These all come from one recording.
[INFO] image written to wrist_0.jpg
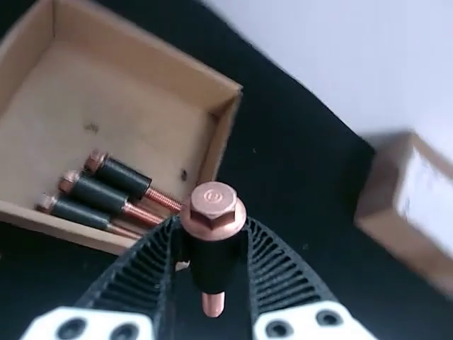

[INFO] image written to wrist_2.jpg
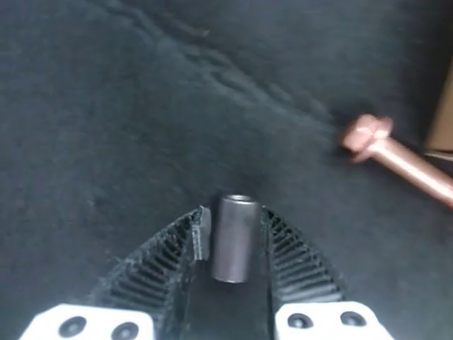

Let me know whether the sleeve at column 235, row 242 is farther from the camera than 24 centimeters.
No.
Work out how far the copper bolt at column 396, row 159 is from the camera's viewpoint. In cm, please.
12.5 centimeters.
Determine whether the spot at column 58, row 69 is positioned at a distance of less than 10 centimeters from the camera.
No.
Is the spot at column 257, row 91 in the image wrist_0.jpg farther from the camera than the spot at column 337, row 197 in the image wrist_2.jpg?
Yes.
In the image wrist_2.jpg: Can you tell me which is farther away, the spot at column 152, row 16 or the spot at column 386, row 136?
The spot at column 152, row 16.
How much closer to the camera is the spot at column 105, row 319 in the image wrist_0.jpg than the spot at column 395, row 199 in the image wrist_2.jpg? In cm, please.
6.4 centimeters.
